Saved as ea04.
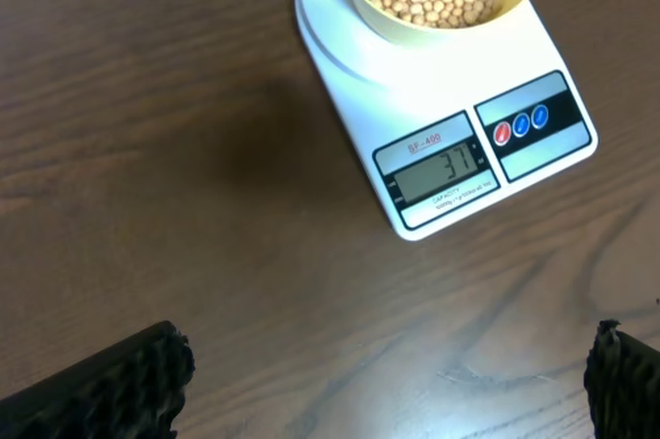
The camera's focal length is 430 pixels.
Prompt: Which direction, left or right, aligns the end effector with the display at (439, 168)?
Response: Hmm, right.

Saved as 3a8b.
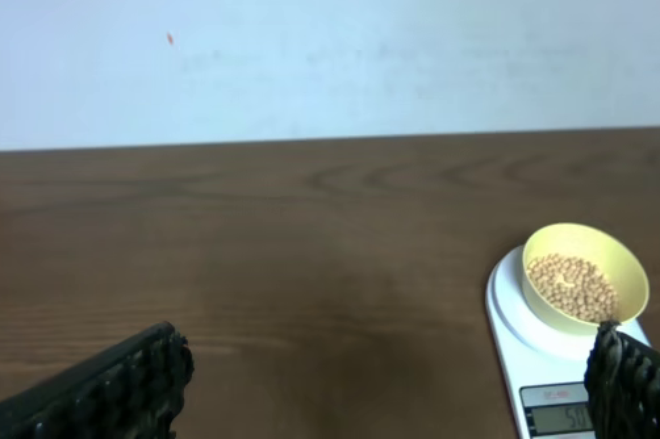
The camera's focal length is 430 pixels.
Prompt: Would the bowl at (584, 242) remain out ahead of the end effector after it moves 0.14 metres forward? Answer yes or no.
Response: Yes

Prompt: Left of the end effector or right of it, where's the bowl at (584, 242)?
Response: Right for the bowl at (584, 242).

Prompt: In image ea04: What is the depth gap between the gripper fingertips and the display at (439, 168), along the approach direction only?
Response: 0.182 metres ahead.

